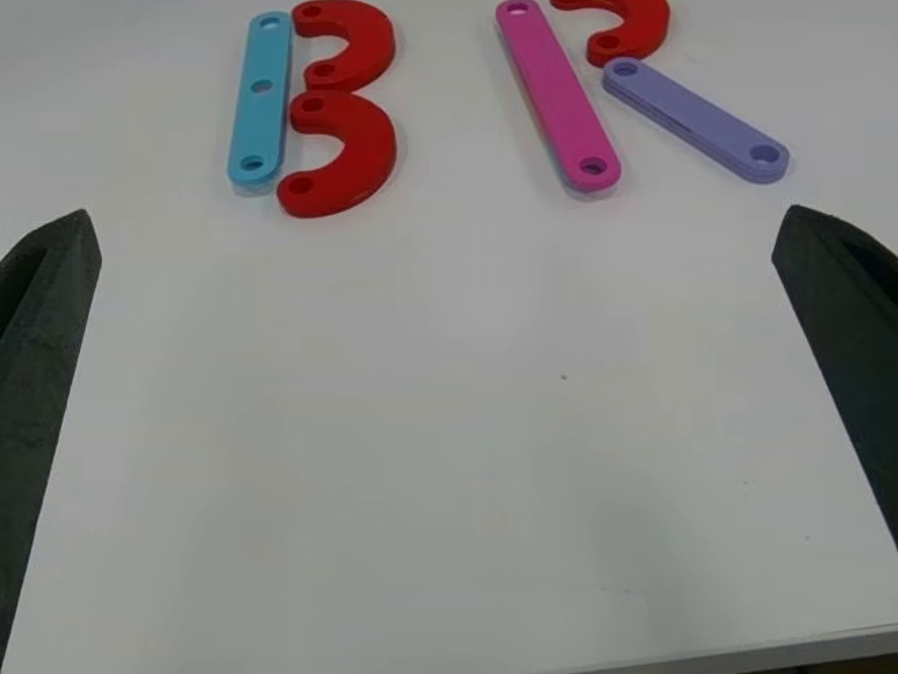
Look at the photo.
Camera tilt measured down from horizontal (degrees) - 52 deg
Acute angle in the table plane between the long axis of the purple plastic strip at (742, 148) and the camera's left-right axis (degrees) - 54 deg
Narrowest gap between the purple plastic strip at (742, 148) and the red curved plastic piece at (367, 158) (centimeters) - 8.7cm
